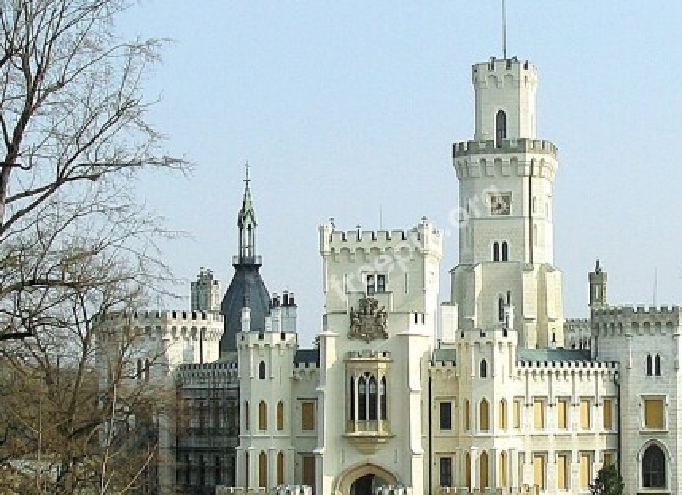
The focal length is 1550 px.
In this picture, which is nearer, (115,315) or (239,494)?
(115,315)

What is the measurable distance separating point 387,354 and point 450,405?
3407 millimetres

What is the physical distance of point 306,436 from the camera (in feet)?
206

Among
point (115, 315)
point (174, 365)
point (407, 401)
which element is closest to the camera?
point (115, 315)

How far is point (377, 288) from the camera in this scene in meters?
62.6

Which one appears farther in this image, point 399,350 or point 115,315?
point 399,350

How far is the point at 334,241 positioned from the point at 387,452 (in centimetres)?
876

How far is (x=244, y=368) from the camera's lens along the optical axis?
63.5 meters

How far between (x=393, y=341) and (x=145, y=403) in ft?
51.3

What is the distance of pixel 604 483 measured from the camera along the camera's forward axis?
62613 mm

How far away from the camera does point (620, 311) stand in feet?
223

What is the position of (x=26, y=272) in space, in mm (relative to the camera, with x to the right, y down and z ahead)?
(-4568, 376, 23004)

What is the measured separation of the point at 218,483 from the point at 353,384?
10.9 metres

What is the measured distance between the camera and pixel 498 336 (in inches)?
2446

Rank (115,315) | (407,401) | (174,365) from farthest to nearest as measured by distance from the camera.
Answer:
(174,365) > (407,401) > (115,315)

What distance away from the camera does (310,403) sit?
63.1 meters

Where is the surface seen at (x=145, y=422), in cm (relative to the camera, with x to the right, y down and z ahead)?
(-766, 688, 6154)

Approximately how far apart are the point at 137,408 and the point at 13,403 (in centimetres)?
838

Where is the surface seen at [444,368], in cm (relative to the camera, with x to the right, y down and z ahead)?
(418, 489, 6268)

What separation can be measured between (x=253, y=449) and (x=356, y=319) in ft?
22.3

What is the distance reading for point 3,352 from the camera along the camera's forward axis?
25.4 meters

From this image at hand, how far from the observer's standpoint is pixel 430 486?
61671mm
